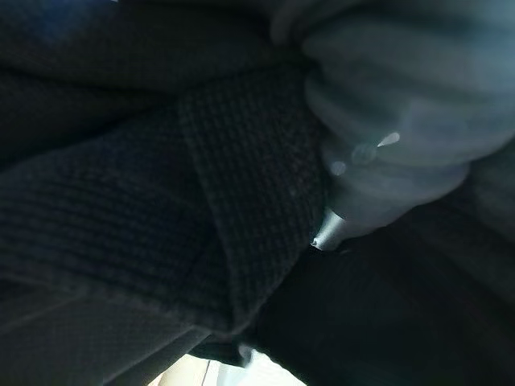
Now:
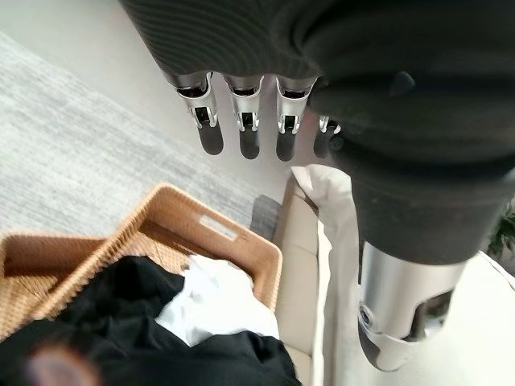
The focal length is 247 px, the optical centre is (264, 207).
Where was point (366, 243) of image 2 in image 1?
on the gripper
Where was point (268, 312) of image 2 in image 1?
out of view
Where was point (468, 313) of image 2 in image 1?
out of view
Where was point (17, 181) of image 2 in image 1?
out of view
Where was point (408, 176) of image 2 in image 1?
on the gripper
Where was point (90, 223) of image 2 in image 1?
out of view
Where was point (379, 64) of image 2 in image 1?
on the gripper
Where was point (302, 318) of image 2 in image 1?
out of view
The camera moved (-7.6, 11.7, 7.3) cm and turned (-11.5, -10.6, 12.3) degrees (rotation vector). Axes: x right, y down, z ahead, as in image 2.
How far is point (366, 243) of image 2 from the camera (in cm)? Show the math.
Match in image 1: it moves with the camera, so can't triangulate
Depth by eye ≈ 7.3 cm
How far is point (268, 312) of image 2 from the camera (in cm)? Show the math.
Match in image 1: out of view, so can't triangulate
Depth by eye ≈ 38.4 cm
